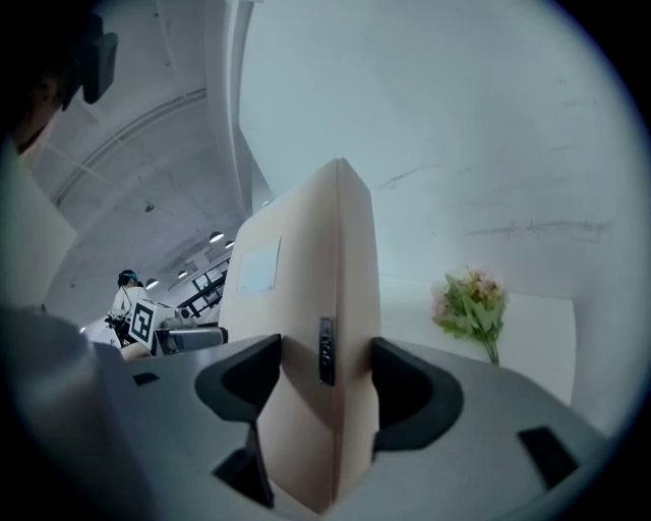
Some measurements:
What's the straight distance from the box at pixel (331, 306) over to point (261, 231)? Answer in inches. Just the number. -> 4.6
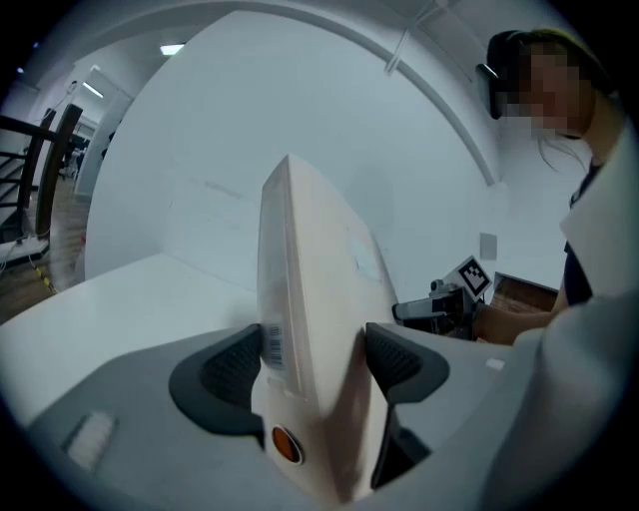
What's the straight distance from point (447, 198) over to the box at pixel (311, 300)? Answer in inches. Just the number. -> 40.9
